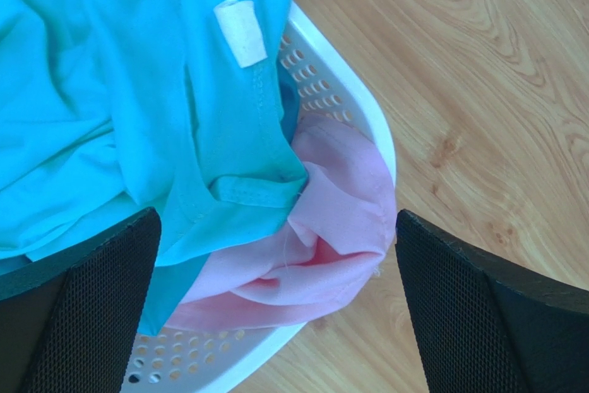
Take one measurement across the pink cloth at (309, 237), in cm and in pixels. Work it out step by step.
Physical size ≈ 12.9 cm
Edge pixels: (248, 328), (373, 144)
Apparent size = √((373 − 248)² + (328 − 144)²) = 222 px
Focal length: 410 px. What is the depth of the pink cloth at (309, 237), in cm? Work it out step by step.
Distance from the camera = focal length × physical size ÷ apparent size = 410 × 12.9 ÷ 222 = 23.8 cm
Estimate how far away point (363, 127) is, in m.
0.236
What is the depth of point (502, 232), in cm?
34.2
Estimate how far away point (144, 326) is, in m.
0.214
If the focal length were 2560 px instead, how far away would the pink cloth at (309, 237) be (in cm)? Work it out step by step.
Distance from the camera = focal length × physical size ÷ apparent size = 2560 × 12.9 ÷ 222 = 148.8 cm
